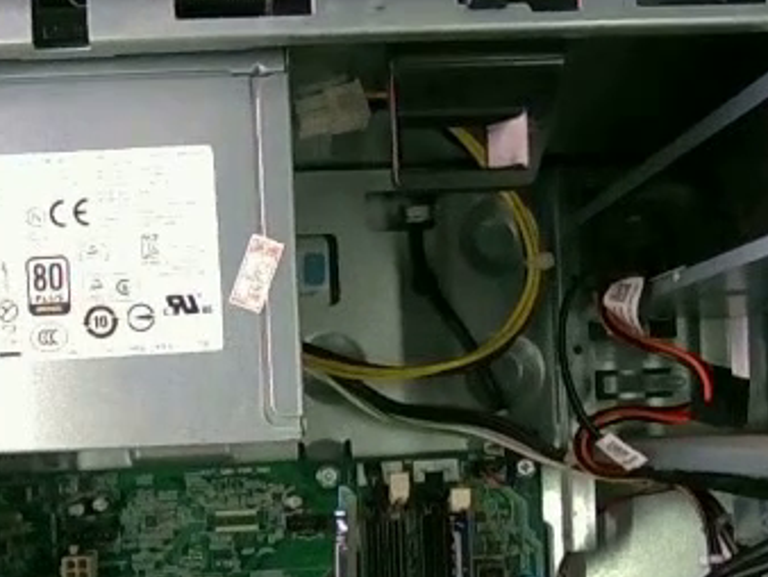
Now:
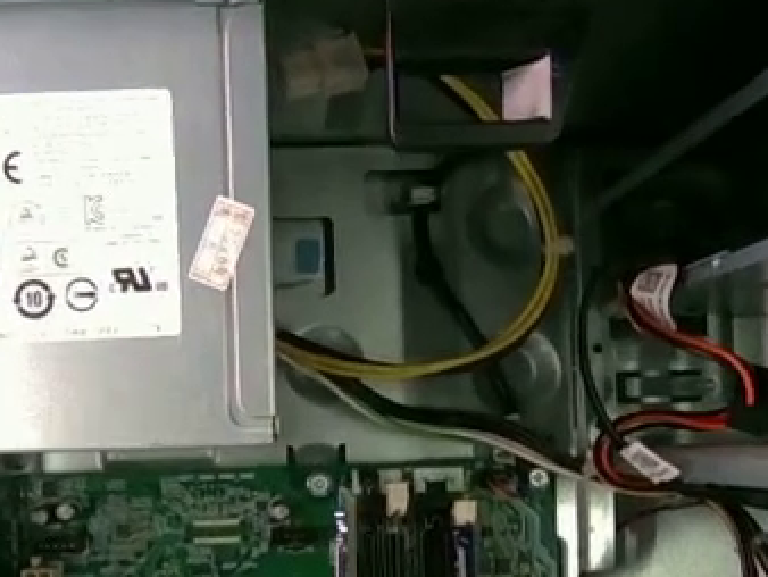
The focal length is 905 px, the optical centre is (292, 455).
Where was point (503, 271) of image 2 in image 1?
[491, 280]
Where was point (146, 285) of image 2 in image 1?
[194, 308]
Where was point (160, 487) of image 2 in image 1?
[184, 481]
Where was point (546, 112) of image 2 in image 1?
[524, 160]
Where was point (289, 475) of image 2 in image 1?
[301, 469]
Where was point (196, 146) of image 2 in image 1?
[234, 193]
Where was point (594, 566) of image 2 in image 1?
[577, 547]
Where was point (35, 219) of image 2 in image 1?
[100, 255]
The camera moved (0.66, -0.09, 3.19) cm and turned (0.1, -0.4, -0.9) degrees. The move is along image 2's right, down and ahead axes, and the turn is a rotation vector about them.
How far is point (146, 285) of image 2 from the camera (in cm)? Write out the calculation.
In image 1: (194, 308)
Lens distortion: small
With the camera's turn undone = (194, 308) rotated by (-0.1, 0.4, 0.9) degrees = (203, 308)
Shift in x = 203 - 146 = 57 px
Pixels from centre = 203 - 292 = -89 px
Depth = (focal length * move right - pixels from centre * move ahead) / shift = (905 * 0.66 - (-89) * 3.19) / 57 = (597.3 - (-283.91)) / 57 = 881.21 / 57 = 15.5 cm
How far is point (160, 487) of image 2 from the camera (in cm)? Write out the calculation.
In image 1: (184, 481)
Lens distortion: small
With the camera's turn undone = (184, 481) rotated by (-0.1, 0.4, 0.9) degrees = (190, 481)
Shift in x = 190 - 160 = 30 px
Pixels from centre = 190 - 292 = -102 px
Depth = (focal length * move right - pixels from centre * move ahead) / shift = (905 * 0.66 - (-102) * 3.19) / 30 = (597.3 - (-325.38)) / 30 = 922.68 / 30 = 30.8 cm
